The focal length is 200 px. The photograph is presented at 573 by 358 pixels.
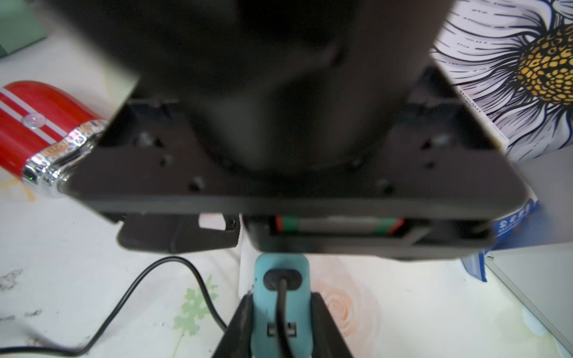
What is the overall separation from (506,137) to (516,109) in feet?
0.129

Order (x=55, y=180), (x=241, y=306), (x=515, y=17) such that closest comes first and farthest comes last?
1. (x=241, y=306)
2. (x=55, y=180)
3. (x=515, y=17)

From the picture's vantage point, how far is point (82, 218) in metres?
0.134

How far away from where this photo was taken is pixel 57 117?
12.3 centimetres

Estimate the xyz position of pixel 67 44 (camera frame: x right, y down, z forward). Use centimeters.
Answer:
(-18.0, -11.3, 16.9)

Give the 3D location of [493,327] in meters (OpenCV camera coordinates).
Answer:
(0.233, 0.143, 0.219)

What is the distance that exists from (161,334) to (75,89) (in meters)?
0.186

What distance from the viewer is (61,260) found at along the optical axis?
12.4cm

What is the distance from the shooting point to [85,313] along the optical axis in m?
0.120

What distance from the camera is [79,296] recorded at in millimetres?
122

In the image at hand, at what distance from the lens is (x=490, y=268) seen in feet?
0.799

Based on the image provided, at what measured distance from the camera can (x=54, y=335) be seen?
11.3 cm

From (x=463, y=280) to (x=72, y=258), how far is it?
35.9 centimetres

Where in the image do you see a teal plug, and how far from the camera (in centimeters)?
(297,297), 8.6 centimeters

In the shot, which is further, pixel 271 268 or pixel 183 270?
pixel 183 270

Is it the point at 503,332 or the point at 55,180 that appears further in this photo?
the point at 503,332

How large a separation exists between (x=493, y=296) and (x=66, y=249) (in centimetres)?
40.9

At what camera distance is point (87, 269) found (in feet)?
0.416

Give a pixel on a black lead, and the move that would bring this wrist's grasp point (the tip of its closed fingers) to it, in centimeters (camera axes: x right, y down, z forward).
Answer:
[195, 272], offset (-6.3, 0.6, 4.9)
